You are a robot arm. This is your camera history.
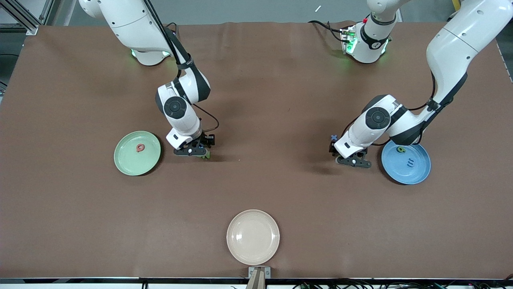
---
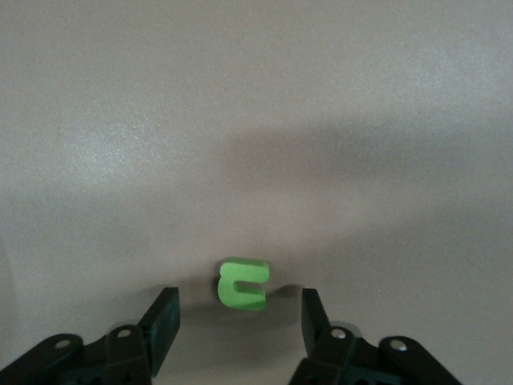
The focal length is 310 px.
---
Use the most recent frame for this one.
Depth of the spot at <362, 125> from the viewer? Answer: 149 millimeters
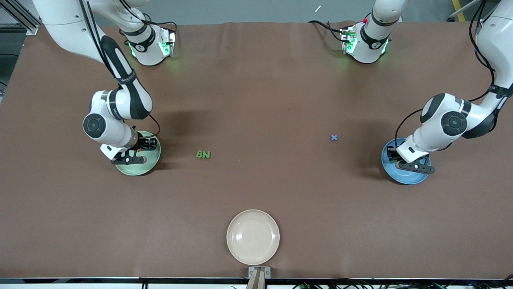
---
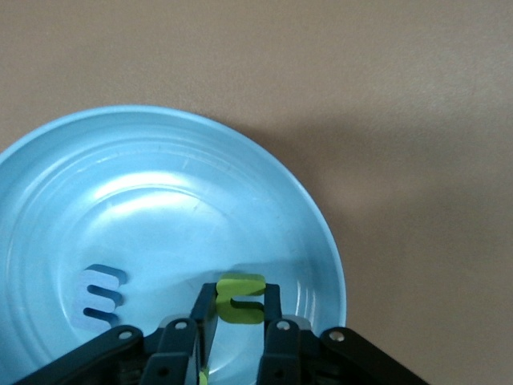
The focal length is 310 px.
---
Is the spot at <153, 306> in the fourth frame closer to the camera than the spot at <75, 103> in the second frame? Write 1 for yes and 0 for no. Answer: 0
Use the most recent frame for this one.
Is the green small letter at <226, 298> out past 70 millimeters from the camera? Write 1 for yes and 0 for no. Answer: 1
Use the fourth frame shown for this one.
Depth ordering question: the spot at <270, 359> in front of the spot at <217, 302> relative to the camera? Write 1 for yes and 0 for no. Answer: 1
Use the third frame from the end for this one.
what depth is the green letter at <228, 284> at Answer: 152 millimeters
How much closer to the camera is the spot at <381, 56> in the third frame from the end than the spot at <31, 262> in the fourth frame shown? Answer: 25 millimeters
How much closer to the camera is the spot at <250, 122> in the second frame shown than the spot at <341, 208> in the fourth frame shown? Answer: 22 millimeters
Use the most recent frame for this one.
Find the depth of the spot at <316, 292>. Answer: 163 millimeters
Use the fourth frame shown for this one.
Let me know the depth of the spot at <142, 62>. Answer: 161 millimeters
